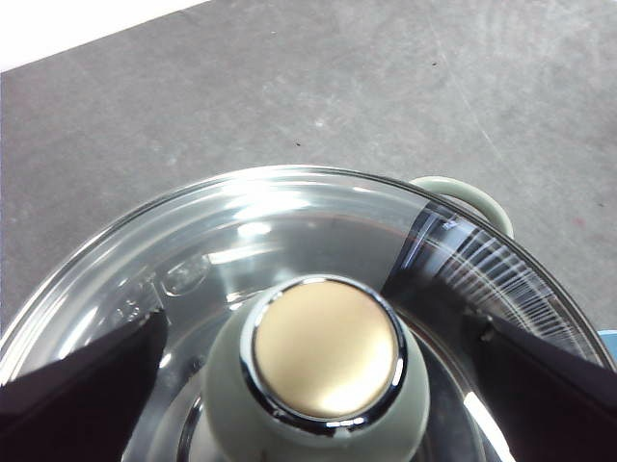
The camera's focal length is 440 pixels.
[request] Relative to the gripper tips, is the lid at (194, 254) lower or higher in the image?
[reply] Higher.
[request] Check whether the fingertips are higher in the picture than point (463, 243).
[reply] No.
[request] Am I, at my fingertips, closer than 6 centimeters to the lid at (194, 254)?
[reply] No.
